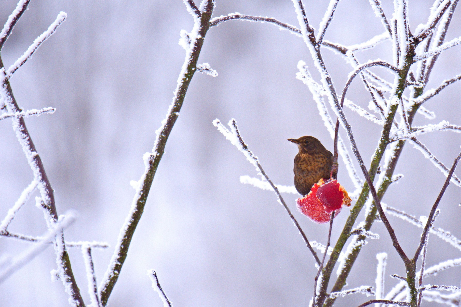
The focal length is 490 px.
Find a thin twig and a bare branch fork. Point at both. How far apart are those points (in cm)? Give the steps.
Thin twig: pixel (254, 19), depth ≈ 112.2 cm
Bare branch fork: pixel (256, 163), depth ≈ 110.3 cm
Offset in the image plane ≈ 32.8 cm
Depth offset = 112.2 − 110.3 = 1.9 cm
Straight-line distance = √(offset in the image plane² + depth offset²) = √(32.8² + 1.9²) = 32.9 cm
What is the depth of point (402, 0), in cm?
103.7
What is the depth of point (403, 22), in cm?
103.0
